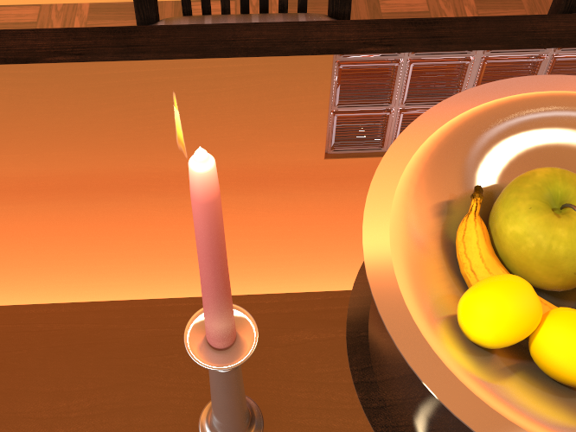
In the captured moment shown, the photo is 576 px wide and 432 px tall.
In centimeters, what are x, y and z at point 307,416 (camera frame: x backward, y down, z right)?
(-53, 14, 1)

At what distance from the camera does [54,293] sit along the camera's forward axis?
1.90 feet

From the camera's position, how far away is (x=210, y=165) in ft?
0.96

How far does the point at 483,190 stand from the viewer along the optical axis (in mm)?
585

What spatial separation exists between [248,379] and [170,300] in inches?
3.4

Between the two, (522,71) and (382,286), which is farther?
(522,71)

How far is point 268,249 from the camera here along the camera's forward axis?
604mm

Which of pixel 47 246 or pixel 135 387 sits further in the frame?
pixel 47 246

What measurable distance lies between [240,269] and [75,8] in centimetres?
123

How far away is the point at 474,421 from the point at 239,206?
262 millimetres

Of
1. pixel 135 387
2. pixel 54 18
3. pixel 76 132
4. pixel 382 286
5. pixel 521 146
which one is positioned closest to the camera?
pixel 382 286

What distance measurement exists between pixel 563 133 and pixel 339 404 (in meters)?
0.28

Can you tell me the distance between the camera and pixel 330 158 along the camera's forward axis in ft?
2.16

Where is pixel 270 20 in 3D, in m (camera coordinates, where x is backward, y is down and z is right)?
(-1.00, -0.26, -0.02)

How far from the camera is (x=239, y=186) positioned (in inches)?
25.2

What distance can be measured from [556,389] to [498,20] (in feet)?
1.37

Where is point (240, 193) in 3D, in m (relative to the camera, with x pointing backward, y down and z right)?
(-0.64, -0.02, -0.04)

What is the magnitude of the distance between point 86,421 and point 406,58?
17.2 inches

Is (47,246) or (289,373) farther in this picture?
(47,246)

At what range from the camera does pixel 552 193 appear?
1.75ft

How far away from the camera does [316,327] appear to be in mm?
567

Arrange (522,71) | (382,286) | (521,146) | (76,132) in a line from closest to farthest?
1. (382,286)
2. (521,146)
3. (76,132)
4. (522,71)

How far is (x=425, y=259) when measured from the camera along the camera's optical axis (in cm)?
53
